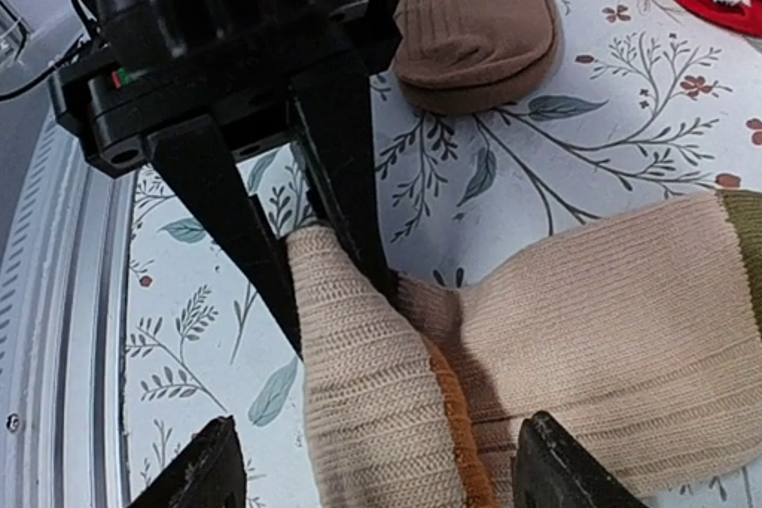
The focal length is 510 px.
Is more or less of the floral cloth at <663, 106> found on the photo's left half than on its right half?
less
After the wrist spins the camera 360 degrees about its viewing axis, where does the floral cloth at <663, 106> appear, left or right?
right
